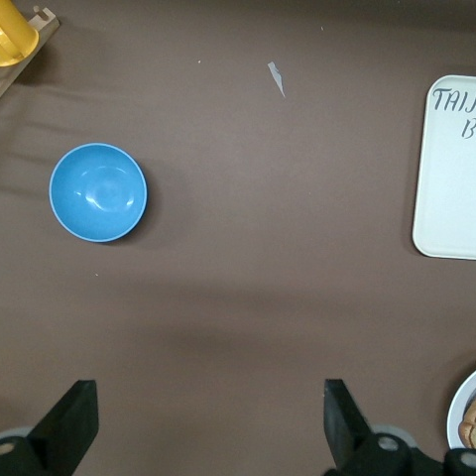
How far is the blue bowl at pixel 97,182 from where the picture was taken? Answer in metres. about 0.554 m
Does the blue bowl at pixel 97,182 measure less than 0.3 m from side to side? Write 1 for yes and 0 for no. 1
